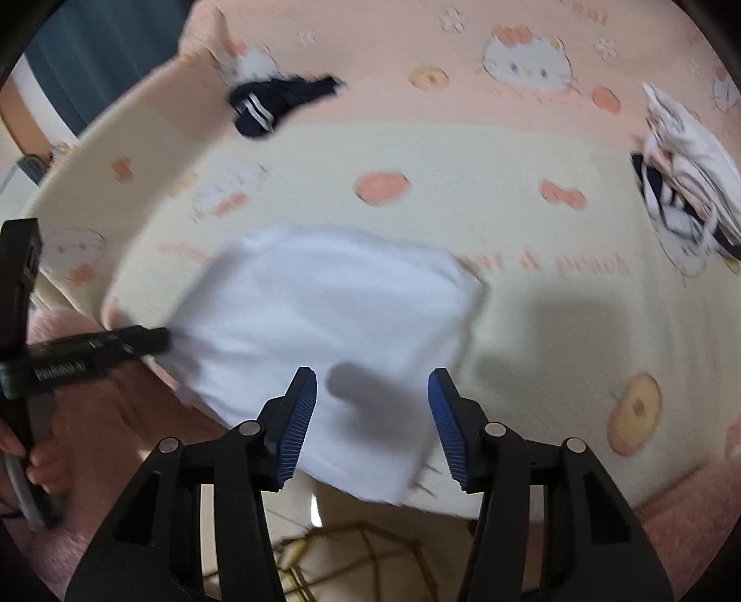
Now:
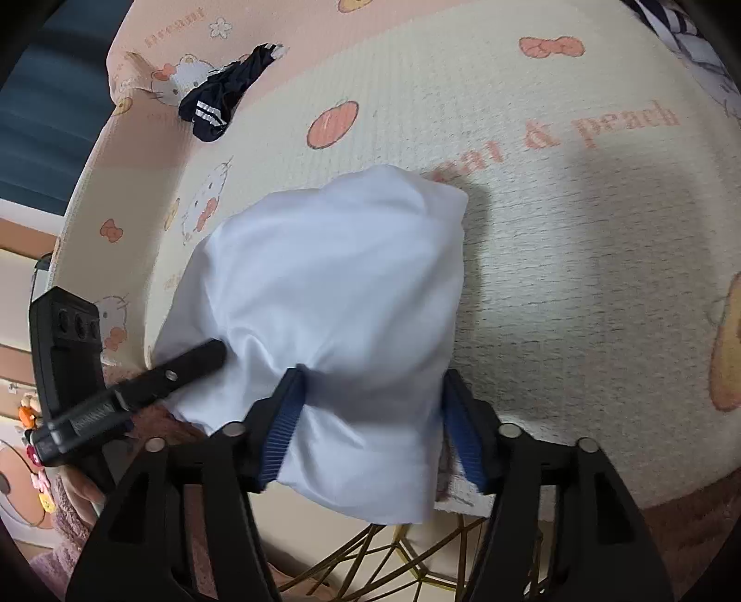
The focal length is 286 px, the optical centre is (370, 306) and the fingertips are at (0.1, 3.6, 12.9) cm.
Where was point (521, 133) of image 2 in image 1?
[519, 254]
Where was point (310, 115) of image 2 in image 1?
[362, 167]
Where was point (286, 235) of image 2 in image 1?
[341, 265]
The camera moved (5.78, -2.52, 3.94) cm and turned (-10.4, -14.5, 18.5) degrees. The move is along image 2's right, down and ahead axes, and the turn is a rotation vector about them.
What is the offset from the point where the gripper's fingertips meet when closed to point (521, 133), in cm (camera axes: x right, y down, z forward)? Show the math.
In image 1: (519, 254)
Lens distortion: too large to triangulate
Estimated depth ~ 11.2 cm
Right of the camera ~ 7.8 cm
Down from the camera ~ -9.0 cm
From the fingertips = (right, down, depth) - fingertips = (7.8, -9.0, 11.2) - (0.1, 3.6, 12.9) = (7.7, -12.6, -1.7) cm
Would the fingertips close on that exact spot? no
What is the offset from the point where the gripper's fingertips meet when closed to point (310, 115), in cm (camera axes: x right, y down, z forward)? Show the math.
In image 1: (362, 167)
Lens distortion: too large to triangulate
Estimated depth ~ 21.1 cm
Right of the camera ~ -5.4 cm
Down from the camera ~ -17.3 cm
From the fingertips = (right, down, depth) - fingertips = (-5.4, -17.3, 21.1) - (0.1, 3.6, 12.9) = (-5.5, -20.9, 8.2) cm
Would the fingertips close on that exact spot? no
